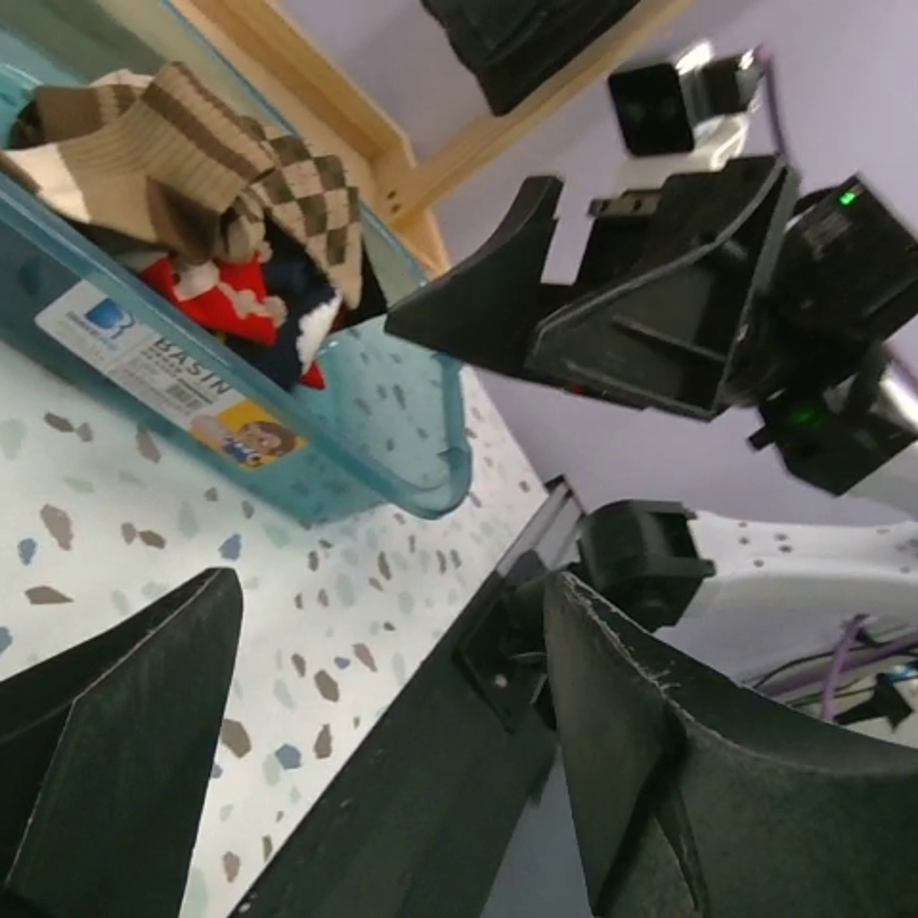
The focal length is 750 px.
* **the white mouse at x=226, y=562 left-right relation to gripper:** No white mouse in this image
